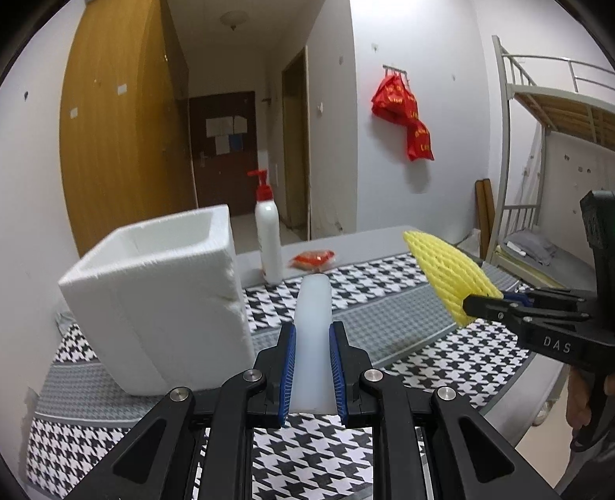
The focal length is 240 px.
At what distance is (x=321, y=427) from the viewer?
185 mm

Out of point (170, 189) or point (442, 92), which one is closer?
point (442, 92)

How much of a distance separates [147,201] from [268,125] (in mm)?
2678

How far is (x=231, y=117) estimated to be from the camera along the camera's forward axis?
324.1cm

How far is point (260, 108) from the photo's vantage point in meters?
3.332

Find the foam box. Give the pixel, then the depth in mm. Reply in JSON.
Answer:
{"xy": [161, 307], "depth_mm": 171}

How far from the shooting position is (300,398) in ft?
0.322

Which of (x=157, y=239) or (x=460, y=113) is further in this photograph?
(x=460, y=113)

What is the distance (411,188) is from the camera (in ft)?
5.206

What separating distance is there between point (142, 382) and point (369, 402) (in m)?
0.253

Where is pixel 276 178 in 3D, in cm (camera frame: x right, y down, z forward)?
(-43.8, -101.0, 330.2)

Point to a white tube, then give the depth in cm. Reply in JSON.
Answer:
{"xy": [312, 307], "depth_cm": 14.2}

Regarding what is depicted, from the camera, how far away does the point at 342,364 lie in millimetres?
85

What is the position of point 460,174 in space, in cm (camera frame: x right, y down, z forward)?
(130.9, -67.4, 171.8)

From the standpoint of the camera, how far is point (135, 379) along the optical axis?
18.4 centimetres

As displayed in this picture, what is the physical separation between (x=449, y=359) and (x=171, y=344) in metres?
0.315

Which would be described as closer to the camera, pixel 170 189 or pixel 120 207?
pixel 120 207

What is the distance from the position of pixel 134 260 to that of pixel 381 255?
0.477 m

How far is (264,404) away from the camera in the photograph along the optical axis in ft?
0.222
